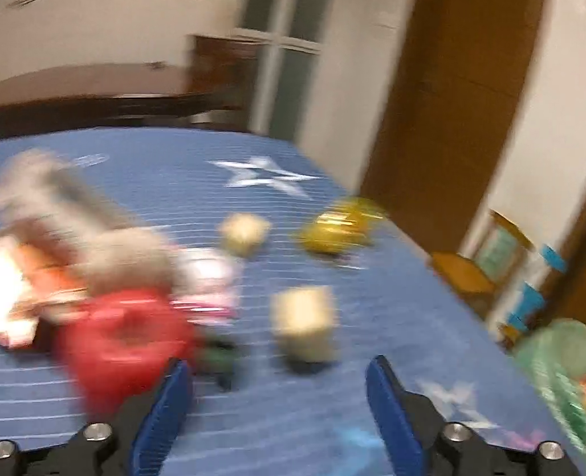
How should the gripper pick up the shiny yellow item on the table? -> Close the fingers gently around its middle, since it looks thin and crinkly and could be crushed.
Range to point 285,467 in cm? Digits only. -> 19.6
What's the camera's distance to the smaller cube at pixel 244,231 in cm? Digits only. -> 36.9
between the beige cube at pixel 303,319 and the yellow wrapper at pixel 338,225 which is further from camera -> yellow wrapper
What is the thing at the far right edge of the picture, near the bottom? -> It is a green, see-through basket or container, only partly in view.
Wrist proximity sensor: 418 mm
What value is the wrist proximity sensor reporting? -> The wrist proximity sensor is reporting 418 mm.
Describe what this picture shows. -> A blurry view from a gripper shows a table with a blue, star-patterned surface, holding a group of mixed small objects, with a doorway and furniture behind it.
